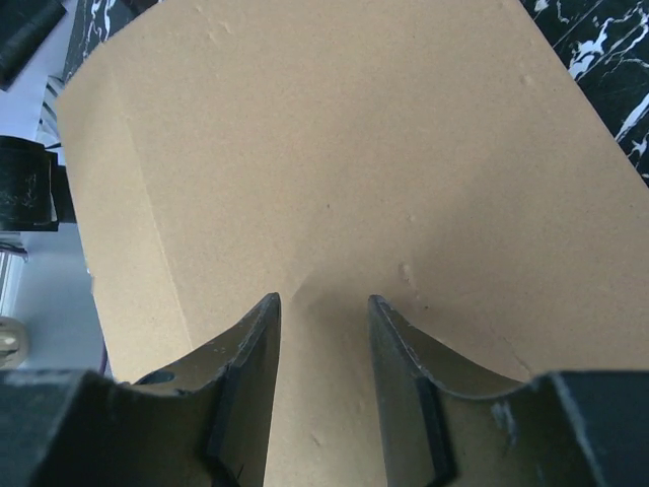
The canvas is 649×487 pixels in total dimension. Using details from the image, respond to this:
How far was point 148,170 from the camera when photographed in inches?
7.73

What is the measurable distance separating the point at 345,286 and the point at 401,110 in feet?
0.246

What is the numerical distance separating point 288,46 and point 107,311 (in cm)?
15.9

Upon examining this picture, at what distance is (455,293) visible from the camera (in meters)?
0.140

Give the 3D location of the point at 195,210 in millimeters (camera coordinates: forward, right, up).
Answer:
(183, -61, 17)

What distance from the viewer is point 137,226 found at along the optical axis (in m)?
0.196

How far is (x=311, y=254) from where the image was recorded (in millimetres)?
160

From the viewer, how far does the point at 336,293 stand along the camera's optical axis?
0.154 m

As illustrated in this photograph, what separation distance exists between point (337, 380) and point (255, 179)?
92 mm

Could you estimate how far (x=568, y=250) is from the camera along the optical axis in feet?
0.434

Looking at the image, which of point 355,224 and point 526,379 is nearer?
point 526,379

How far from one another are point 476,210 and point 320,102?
8.0cm

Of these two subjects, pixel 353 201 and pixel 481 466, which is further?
pixel 353 201

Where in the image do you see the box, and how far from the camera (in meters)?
[335,152], 0.166 meters

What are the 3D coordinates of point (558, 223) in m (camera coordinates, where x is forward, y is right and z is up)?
(0.135, 0.079, 0.008)

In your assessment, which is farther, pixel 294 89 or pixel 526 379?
pixel 294 89

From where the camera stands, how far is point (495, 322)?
13.4 centimetres

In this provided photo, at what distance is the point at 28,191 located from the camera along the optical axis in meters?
0.366
